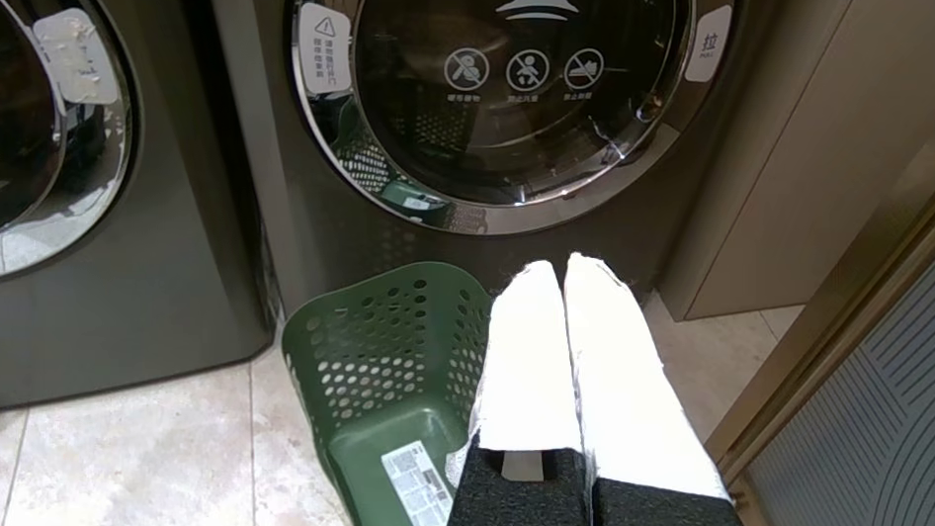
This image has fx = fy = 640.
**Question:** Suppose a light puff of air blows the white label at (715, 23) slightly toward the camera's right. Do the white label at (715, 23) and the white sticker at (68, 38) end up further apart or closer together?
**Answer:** Further apart.

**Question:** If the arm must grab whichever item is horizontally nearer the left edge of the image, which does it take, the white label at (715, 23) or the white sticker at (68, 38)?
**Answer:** The white sticker.

